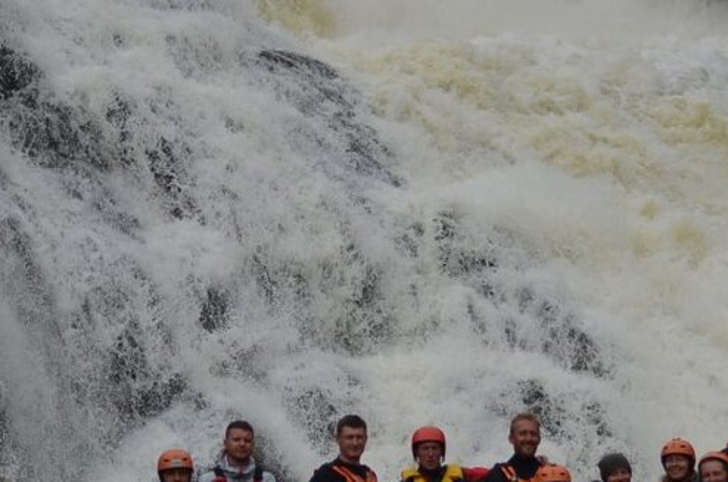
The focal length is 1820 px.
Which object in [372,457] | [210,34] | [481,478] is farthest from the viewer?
[210,34]

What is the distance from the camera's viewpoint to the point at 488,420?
17.7m

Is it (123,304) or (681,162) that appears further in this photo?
(681,162)

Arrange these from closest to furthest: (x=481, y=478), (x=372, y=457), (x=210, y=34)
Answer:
1. (x=481, y=478)
2. (x=372, y=457)
3. (x=210, y=34)

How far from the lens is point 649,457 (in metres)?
18.1

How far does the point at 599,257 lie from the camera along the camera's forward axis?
69.0ft

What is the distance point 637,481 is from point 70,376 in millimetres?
5590

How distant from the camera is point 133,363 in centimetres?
1773

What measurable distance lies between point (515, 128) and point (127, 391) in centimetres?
788

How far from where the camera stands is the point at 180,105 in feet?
68.5

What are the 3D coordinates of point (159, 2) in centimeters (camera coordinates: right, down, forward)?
(-258, -303, 2332)

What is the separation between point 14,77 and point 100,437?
16.6 ft

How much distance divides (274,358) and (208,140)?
3.48 m

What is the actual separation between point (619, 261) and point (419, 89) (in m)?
4.18

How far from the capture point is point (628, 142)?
23.8m

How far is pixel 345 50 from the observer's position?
82.7 ft

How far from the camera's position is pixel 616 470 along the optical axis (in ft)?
33.9

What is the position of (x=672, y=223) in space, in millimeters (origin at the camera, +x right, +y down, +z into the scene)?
(3740, -215, 21938)

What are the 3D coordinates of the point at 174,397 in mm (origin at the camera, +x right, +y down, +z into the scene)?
(-1810, 1497, 17512)

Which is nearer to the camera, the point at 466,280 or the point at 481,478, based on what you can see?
the point at 481,478

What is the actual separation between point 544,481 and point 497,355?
8.69m

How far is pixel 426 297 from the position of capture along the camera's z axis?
63.4 feet
